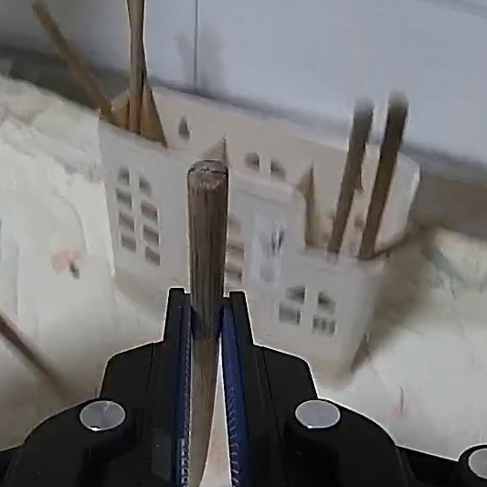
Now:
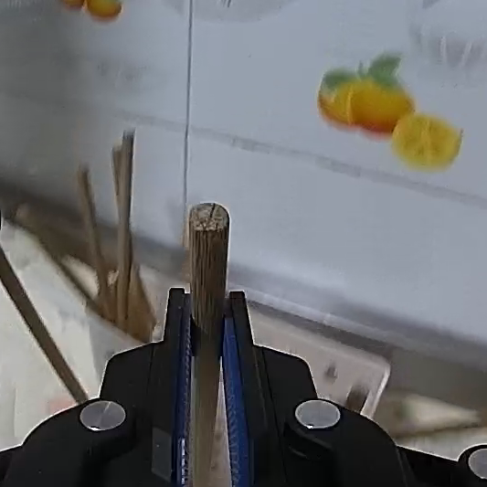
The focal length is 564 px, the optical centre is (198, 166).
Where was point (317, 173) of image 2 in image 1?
out of view
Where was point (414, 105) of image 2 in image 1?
out of view
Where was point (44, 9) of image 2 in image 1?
out of view
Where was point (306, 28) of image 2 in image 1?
out of view
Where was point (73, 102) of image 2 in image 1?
out of view
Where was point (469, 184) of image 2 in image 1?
out of view
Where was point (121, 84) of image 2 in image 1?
out of view
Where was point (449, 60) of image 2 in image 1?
out of view
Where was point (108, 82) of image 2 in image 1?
out of view
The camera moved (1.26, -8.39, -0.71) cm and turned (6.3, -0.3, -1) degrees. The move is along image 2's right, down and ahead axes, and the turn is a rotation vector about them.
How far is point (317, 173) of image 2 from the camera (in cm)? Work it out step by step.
Same point in image 1: out of view, so can't triangulate
Estimated depth ≈ 38.9 cm
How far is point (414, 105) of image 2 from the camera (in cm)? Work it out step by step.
Same point in image 1: out of view, so can't triangulate
Estimated depth ≈ 33.7 cm
